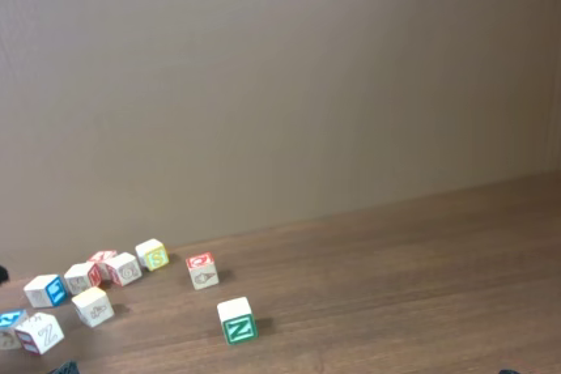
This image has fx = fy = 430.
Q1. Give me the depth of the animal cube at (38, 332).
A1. The animal cube at (38, 332) sits 435 mm from the camera.

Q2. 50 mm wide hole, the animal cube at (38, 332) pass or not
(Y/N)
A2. Y

